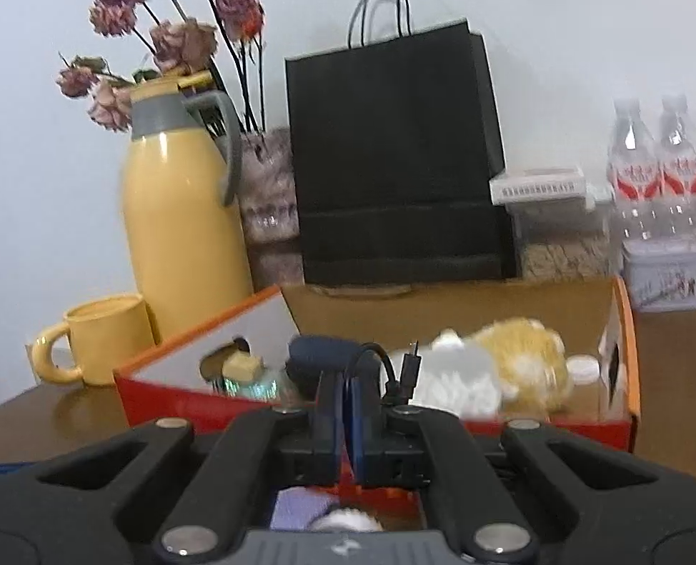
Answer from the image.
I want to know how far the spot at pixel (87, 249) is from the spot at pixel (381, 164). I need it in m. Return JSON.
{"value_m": 0.732}
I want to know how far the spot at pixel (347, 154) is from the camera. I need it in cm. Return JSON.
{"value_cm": 63.7}
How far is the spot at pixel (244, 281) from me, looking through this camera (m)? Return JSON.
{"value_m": 0.625}
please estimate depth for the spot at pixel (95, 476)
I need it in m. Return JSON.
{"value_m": 0.072}
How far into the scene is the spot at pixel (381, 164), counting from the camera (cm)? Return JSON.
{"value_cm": 62.0}
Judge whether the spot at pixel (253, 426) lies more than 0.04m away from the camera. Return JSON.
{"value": true}
